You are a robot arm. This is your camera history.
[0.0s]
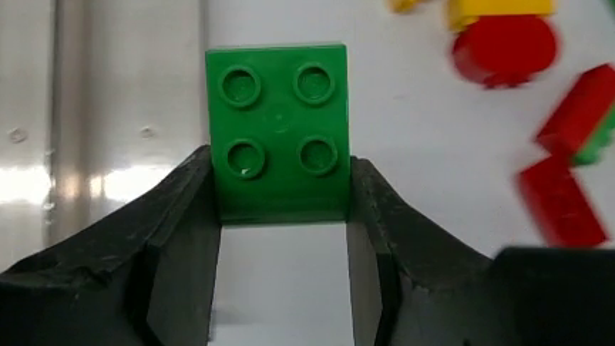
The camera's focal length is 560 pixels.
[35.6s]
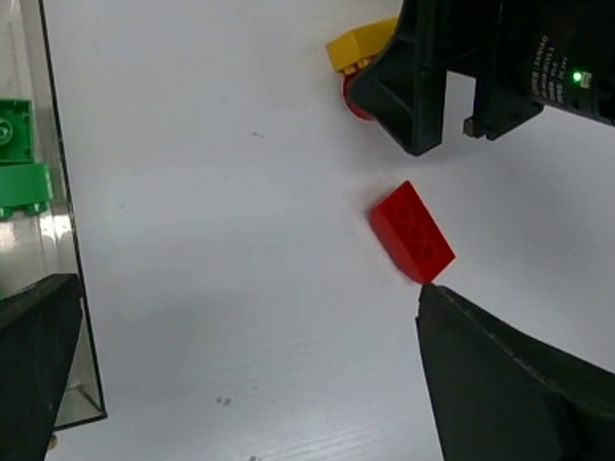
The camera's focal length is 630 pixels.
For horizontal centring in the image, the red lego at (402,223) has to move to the left.
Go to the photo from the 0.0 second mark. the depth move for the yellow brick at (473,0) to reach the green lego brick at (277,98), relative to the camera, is closer
